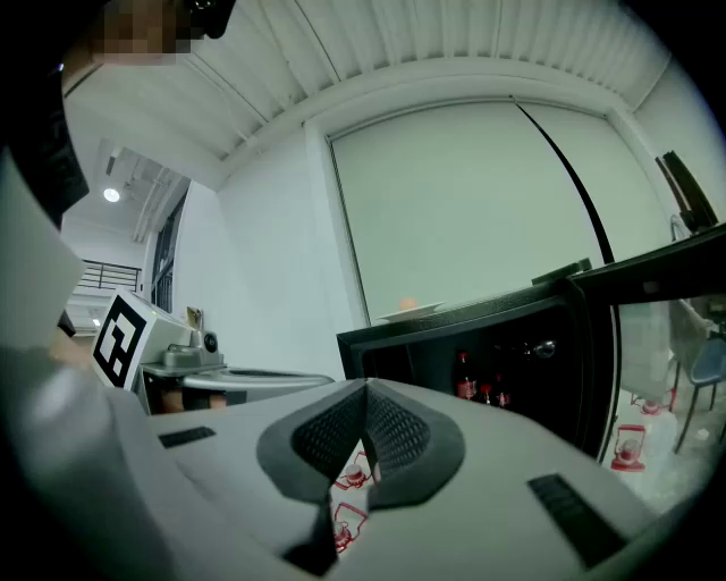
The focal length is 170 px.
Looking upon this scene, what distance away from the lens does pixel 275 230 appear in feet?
3.262

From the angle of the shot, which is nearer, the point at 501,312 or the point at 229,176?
the point at 501,312

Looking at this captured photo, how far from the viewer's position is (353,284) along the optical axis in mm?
870

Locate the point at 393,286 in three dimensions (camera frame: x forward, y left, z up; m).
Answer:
(0.893, -0.151, 0.025)

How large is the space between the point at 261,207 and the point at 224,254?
521 millimetres

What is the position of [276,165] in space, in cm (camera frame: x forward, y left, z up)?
(108.7, 69.9, 100.1)

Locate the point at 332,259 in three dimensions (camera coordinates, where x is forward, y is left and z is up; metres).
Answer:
(0.806, 0.151, 0.153)

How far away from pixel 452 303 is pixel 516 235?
0.553 meters

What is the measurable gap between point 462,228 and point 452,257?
0.176 metres

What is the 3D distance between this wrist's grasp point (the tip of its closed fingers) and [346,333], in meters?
0.171

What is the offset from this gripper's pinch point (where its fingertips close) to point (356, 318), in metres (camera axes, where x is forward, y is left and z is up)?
(0.690, 0.029, -0.075)

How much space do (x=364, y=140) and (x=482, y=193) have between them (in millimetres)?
929

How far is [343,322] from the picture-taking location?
75.7 cm

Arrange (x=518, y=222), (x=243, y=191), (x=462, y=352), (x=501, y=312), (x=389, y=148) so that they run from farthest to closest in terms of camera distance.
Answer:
(x=243, y=191), (x=389, y=148), (x=518, y=222), (x=462, y=352), (x=501, y=312)

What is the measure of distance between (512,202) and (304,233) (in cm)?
123.2

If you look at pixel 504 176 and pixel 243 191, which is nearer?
pixel 504 176

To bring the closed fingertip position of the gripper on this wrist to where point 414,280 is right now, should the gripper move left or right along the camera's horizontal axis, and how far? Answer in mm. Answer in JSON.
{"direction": "right", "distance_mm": 268}

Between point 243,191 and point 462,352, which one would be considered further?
point 243,191

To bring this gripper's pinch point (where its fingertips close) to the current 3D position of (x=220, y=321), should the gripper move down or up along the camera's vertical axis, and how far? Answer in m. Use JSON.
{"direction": "down", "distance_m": 0.188}

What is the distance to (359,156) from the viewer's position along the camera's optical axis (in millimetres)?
1043

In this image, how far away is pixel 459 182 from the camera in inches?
33.04

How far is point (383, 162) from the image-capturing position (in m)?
0.983

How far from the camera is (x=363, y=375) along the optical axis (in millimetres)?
257

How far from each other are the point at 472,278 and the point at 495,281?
12.6cm

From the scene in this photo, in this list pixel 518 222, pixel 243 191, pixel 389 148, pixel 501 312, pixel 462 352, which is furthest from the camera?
pixel 243 191

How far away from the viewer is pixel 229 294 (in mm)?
1091

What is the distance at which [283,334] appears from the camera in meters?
0.897
